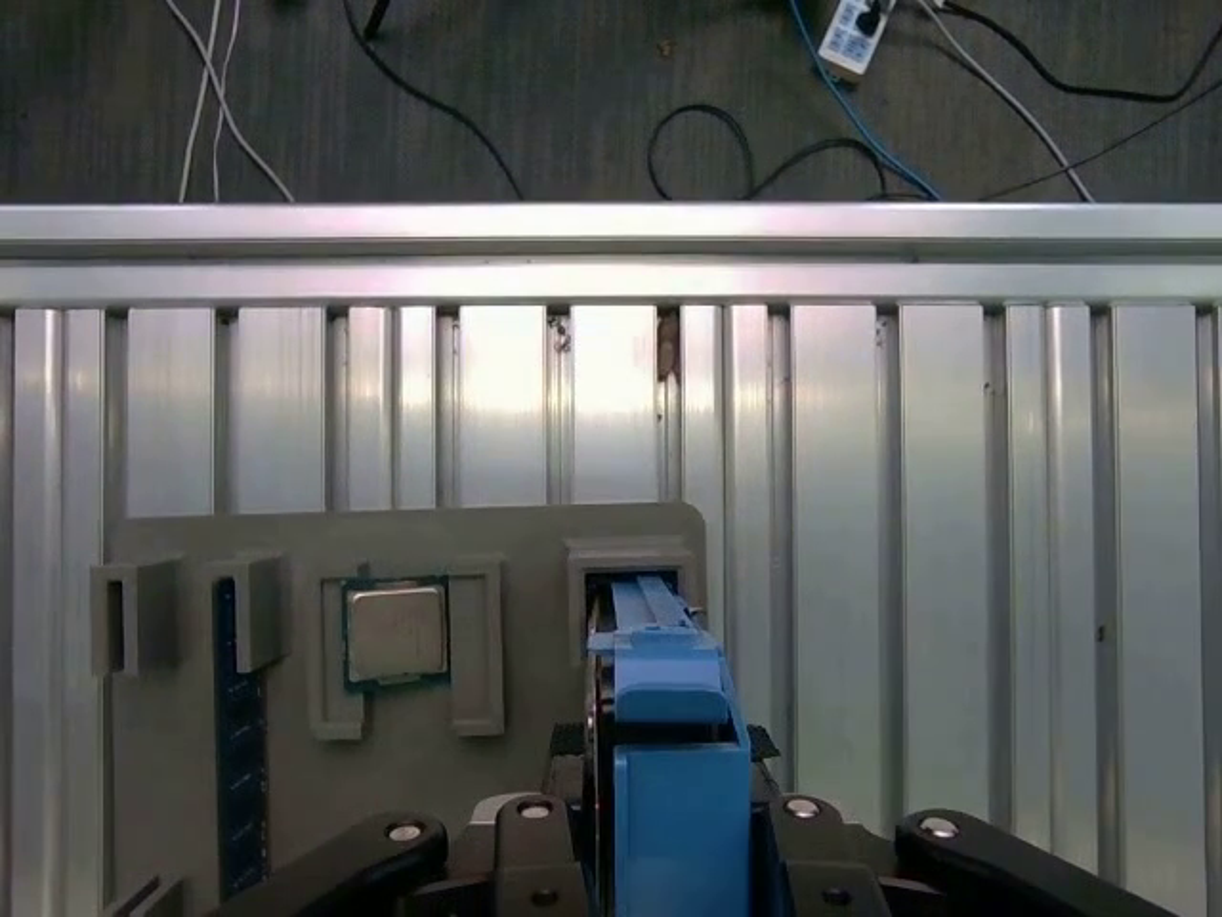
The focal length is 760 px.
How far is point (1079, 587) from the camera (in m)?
0.28
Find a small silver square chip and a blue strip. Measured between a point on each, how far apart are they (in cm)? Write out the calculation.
Small silver square chip: pixel (394, 629), depth ≈ 25.4 cm
Blue strip: pixel (228, 726), depth ≈ 24.2 cm
Offset across the image ≈ 5.8 cm
Depth offset = 25.4 - 24.2 = 1.2 cm
Distance = sqrt(offset across the image^2 + depth offset^2) = sqrt(5.8^2 + 1.2^2) = 5.9 cm
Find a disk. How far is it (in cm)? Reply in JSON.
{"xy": [667, 669], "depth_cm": 13.0}
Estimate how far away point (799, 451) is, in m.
0.28
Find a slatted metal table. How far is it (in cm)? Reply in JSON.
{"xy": [957, 572], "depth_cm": 27.7}
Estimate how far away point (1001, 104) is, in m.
1.15
